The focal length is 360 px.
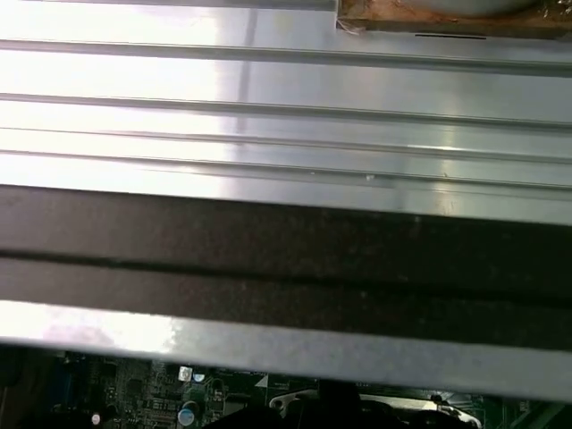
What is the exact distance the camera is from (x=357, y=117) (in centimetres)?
21.5

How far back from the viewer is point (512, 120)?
21.0cm

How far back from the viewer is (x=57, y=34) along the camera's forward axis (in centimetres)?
22.6

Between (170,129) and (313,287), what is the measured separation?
19.6 cm

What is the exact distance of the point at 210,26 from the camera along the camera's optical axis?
223 mm

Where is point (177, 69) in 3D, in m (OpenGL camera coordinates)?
(-0.068, 0.094, -0.221)

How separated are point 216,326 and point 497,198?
211 mm

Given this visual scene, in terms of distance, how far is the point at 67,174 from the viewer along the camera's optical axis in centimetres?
21.4

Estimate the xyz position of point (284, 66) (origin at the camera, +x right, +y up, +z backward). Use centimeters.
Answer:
(-0.1, 9.5, -22.0)

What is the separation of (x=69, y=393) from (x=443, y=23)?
297 mm

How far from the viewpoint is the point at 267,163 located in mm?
214

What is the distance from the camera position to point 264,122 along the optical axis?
0.710 ft

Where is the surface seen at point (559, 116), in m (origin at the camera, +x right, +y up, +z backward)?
(0.165, 0.062, -0.211)

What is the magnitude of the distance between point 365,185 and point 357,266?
0.565 feet

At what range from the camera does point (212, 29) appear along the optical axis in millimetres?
223

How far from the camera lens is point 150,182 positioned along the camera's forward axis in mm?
214

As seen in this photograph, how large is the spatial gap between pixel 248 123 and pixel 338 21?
8.6 centimetres

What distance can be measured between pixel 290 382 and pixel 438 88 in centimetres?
19.0
